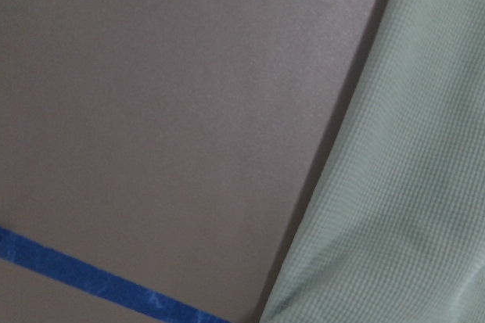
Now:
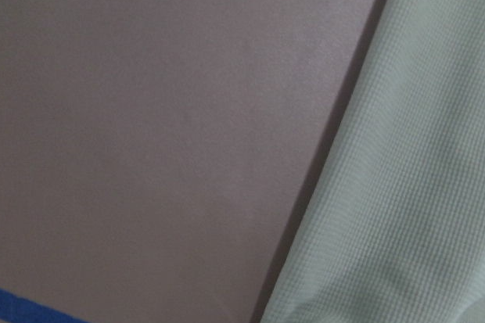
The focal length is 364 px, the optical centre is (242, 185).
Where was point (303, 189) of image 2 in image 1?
[321, 148]
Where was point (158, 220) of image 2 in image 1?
[180, 174]
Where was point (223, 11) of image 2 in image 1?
out of view
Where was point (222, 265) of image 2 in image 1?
[242, 222]
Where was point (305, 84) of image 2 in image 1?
[325, 42]
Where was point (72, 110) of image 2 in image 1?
[95, 62]
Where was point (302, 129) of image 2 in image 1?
[321, 88]
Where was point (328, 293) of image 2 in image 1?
[345, 251]
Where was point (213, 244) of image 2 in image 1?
[233, 200]
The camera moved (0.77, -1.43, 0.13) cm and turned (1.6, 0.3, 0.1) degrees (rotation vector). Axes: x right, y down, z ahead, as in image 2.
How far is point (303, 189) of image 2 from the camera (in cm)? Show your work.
In image 1: (321, 148)
Lens distortion: small
Corrected for the turn = (321, 148) rotated by (-1.6, -0.3, -0.1) degrees = (319, 158)
Shift in y = 158 - 189 = -31 px
Pixels from centre = 158 - 185 = -27 px
Depth = (focal length · move down - pixels from centre · move ahead) / shift = (364 · (-1.43) - (-27) · 0.13) / (-31) = (-520.52 - (-3.51)) / (-31) = -517.01 / (-31) = 16.7 cm
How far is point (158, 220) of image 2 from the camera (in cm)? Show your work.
In image 1: (180, 174)
Lens distortion: small
Corrected for the turn = (180, 174) rotated by (-1.6, -0.3, -0.1) degrees = (178, 184)
Shift in y = 184 - 220 = -36 px
Pixels from centre = 184 - 185 = -1 px
Depth = (focal length · move down - pixels from centre · move ahead) / shift = (364 · (-1.43) - (-1) · 0.13) / (-36) = (-520.52 - (-0.13)) / (-36) = -520.39 / (-36) = 14.5 cm
